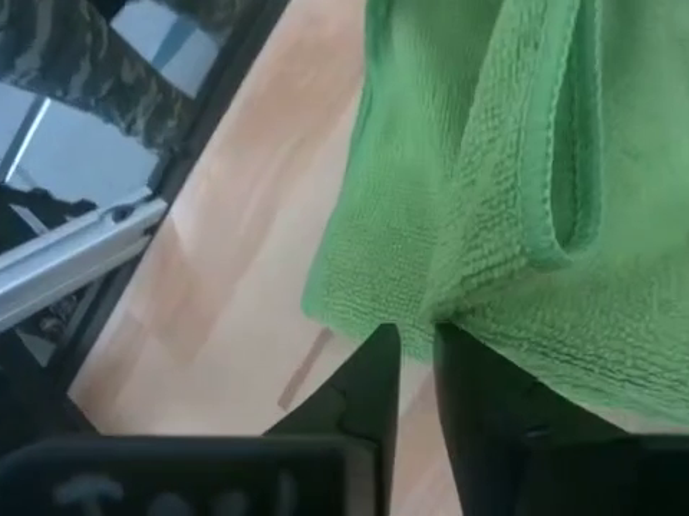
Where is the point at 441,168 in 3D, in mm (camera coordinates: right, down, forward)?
(30, -28, 143)

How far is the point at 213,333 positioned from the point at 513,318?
13.3 cm

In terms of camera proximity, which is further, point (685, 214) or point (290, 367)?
point (290, 367)

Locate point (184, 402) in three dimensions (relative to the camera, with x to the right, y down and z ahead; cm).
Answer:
(-7.0, 6.3, 20.8)

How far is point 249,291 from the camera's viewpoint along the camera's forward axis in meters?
0.200

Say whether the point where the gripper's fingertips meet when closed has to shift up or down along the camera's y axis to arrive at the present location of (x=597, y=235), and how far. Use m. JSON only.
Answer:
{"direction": "up", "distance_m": 0.025}

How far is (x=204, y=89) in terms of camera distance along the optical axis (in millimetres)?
222

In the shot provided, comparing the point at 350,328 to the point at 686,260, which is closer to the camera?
the point at 686,260

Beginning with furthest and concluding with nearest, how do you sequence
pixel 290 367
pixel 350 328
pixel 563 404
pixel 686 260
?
pixel 290 367, pixel 350 328, pixel 686 260, pixel 563 404

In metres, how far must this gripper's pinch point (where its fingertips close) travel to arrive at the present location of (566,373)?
0.046

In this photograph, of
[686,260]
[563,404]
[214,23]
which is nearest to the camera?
[563,404]

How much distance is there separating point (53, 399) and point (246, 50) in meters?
0.190

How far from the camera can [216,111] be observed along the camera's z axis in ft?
0.716

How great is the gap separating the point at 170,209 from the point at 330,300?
0.108 m

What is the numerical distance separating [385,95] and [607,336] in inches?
4.13

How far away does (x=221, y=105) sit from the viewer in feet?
0.712

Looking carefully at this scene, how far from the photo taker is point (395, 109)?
158 millimetres

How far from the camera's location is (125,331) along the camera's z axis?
8.93 inches

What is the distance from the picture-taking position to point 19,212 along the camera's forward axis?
1.149ft

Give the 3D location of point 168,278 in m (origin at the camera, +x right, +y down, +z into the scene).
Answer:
(-0.081, 0.010, 0.219)

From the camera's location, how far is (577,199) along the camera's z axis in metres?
0.111

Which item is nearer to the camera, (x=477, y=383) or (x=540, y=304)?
(x=477, y=383)

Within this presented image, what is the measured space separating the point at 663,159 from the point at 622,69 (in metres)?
0.030

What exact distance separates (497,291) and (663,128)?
0.246ft

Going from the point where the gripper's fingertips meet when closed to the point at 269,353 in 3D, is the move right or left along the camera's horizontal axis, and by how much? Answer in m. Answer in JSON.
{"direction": "left", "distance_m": 0.048}

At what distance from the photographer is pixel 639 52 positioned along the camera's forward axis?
5.21 inches

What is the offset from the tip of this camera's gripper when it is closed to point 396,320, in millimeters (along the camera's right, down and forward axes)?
(-1, 0, 36)
